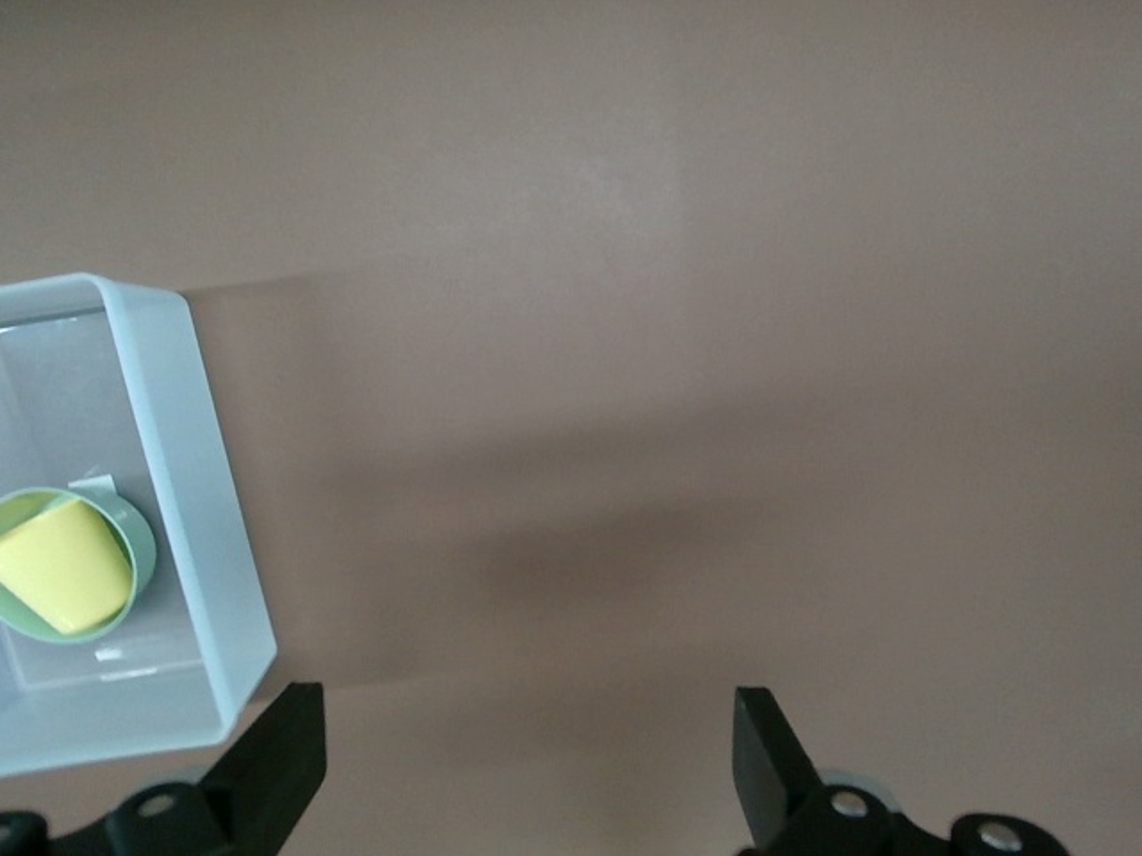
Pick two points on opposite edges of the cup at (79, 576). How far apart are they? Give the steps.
Physical size: about 11.2 cm
Edges: (79, 489), (79, 642)
Size in pixels = 642 - 489 = 153 px
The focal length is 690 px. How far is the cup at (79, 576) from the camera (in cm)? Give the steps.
Distance from the camera = focal length * physical size / size in pixels = 690 * 11.2 / 153 = 50.5 cm
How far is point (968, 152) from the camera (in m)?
0.49
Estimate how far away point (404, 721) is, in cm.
59.3
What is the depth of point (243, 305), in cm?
51.2
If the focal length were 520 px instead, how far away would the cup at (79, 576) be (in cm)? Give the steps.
Distance from the camera = focal length * physical size / size in pixels = 520 * 11.2 / 153 = 38.1 cm
